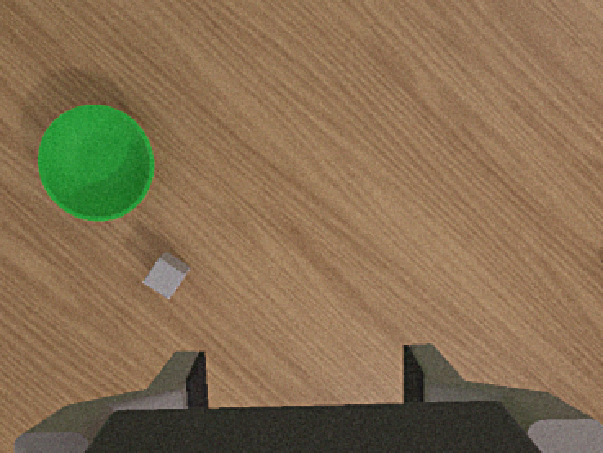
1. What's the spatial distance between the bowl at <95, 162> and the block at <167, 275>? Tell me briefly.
Around 9.6 centimetres.
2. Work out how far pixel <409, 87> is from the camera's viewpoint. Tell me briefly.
Depth: 35.8 centimetres.
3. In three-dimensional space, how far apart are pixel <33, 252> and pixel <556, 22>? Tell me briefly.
Estimated: 41.0 centimetres.
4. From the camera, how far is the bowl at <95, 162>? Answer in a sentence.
That's 35.6 centimetres.
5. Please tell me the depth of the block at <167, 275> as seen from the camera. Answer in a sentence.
That's 35.2 centimetres.
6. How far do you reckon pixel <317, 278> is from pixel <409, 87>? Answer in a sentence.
It comes to 15.3 centimetres.
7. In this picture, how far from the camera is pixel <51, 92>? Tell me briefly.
Close to 35.3 centimetres.
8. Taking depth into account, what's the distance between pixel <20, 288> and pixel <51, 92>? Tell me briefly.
Somewhere around 14.6 centimetres.
